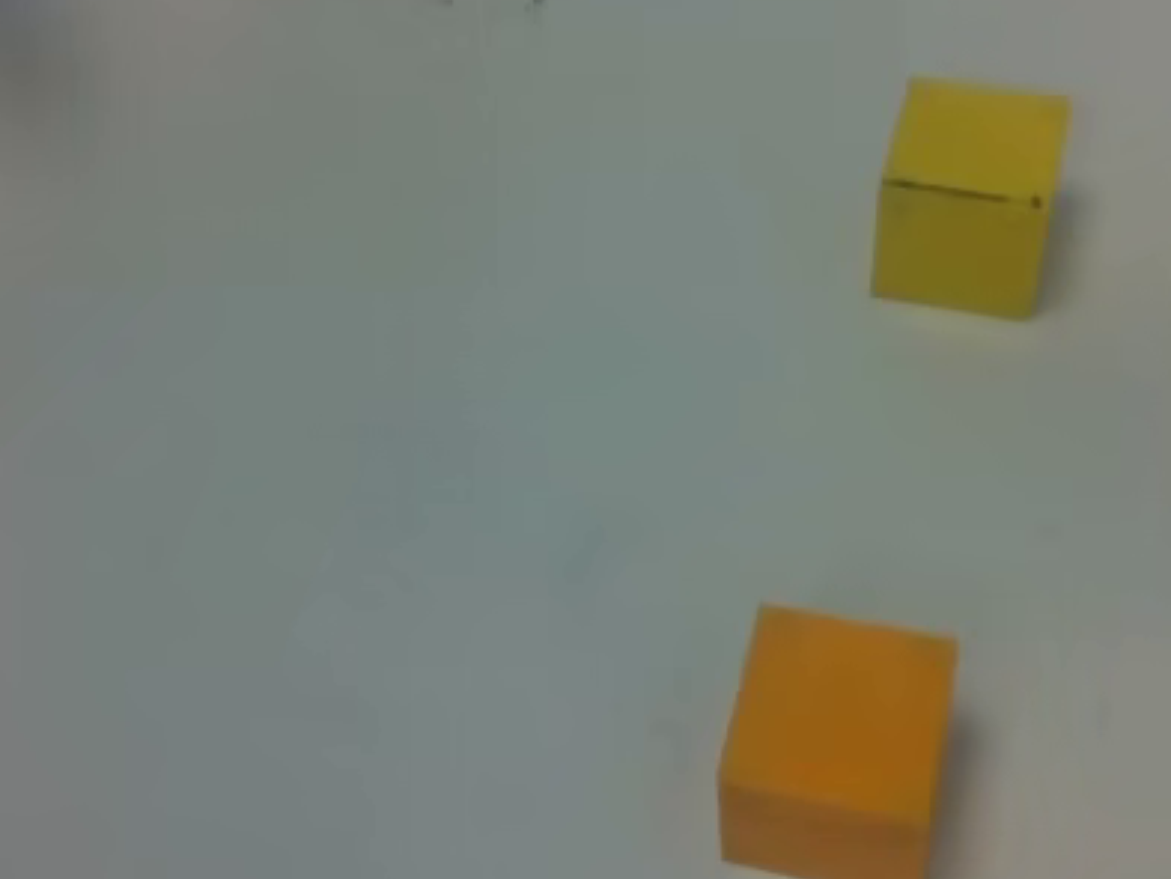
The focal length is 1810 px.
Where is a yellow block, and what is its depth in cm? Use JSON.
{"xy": [975, 159], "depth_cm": 43.8}
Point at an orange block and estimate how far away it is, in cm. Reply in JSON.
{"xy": [835, 734], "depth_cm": 35.0}
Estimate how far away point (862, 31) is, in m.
0.535
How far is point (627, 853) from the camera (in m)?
0.377
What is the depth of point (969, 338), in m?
0.459
